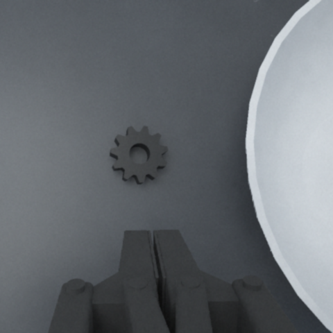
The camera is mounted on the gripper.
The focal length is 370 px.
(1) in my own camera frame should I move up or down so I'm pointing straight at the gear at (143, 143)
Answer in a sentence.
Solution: Nudge it up.
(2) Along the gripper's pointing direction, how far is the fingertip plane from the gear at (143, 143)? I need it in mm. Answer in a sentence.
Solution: I'd say 58 mm.
